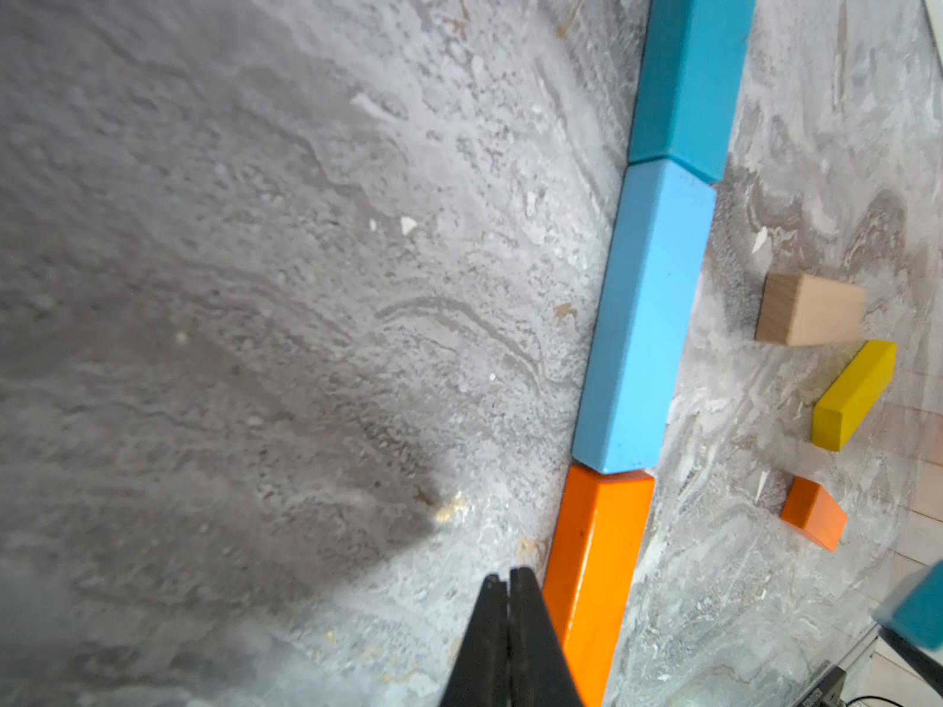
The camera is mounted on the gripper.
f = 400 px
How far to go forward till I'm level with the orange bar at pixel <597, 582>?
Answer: ~0.021 m
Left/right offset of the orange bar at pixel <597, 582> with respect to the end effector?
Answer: right by 0.028 m
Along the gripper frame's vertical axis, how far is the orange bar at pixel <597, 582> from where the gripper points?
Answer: down by 0.028 m
